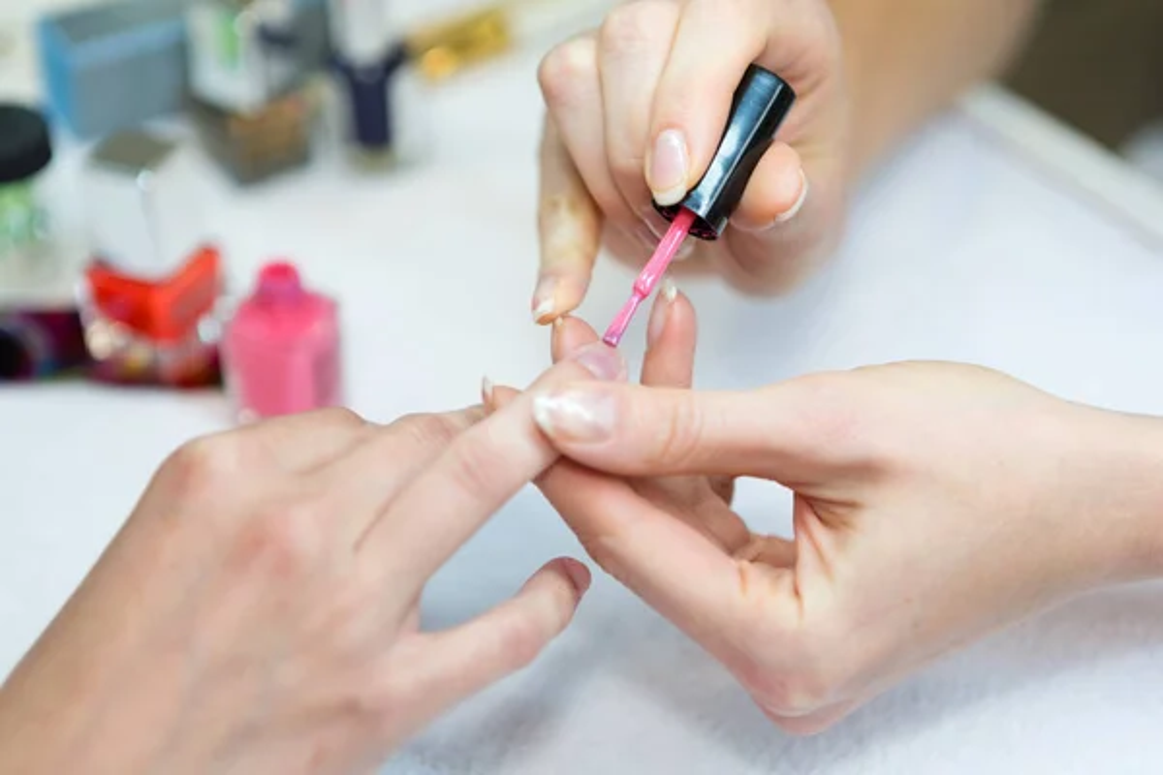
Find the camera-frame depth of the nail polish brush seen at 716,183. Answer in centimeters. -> 43.7 cm
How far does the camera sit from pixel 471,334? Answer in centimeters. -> 53.9 cm
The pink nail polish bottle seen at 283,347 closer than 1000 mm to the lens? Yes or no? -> yes
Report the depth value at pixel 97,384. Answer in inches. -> 20.6 in
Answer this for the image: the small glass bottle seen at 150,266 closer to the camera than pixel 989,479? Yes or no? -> no
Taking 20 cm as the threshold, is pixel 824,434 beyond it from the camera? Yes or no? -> yes
